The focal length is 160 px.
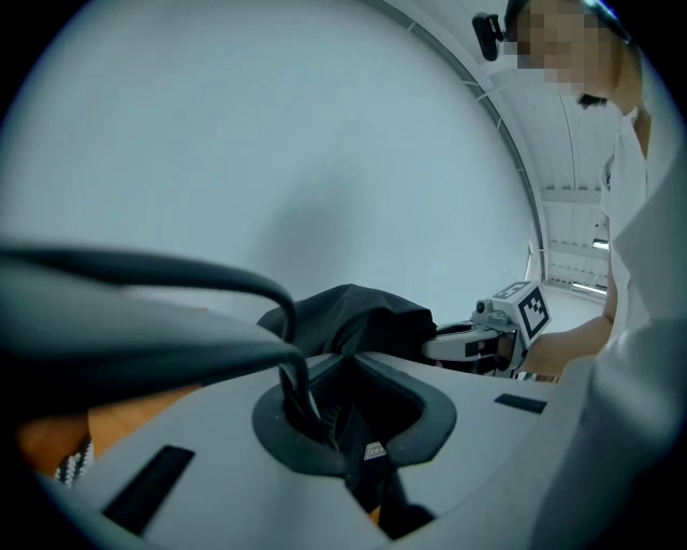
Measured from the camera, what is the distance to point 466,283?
0.78 metres

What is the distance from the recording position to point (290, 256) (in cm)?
42.6

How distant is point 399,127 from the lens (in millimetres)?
474

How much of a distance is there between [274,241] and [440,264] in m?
0.67

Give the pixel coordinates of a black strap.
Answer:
(354, 452)

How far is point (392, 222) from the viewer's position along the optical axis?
53.0cm

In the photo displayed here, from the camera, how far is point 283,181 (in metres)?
0.38

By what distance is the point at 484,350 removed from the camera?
0.507 ft

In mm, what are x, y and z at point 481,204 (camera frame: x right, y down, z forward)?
(836, -421, 762)

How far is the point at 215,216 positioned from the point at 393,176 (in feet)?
1.83

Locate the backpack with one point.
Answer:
[354, 318]

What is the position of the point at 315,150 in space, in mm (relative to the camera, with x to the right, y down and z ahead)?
(-81, -350, 392)

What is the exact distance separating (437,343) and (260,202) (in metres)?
0.47

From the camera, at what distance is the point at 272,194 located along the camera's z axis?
37.6 centimetres

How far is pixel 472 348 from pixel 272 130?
62.0 centimetres

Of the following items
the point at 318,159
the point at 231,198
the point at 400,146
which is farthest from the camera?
the point at 400,146

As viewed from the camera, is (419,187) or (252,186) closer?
(252,186)

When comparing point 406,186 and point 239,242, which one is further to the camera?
point 406,186

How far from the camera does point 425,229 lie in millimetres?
594
